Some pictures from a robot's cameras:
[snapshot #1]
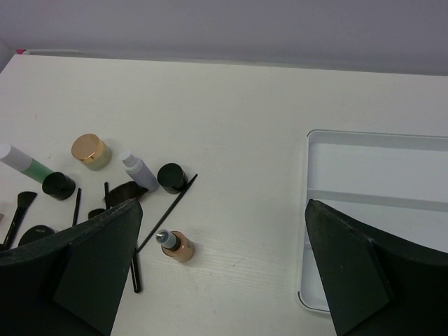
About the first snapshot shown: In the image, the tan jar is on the left.
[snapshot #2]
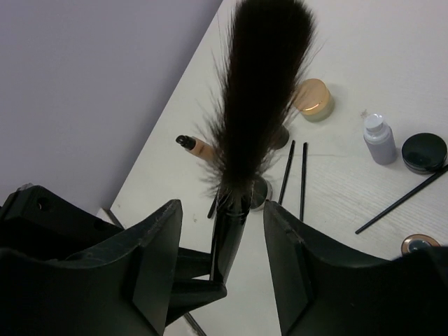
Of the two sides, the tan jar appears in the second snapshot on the right.
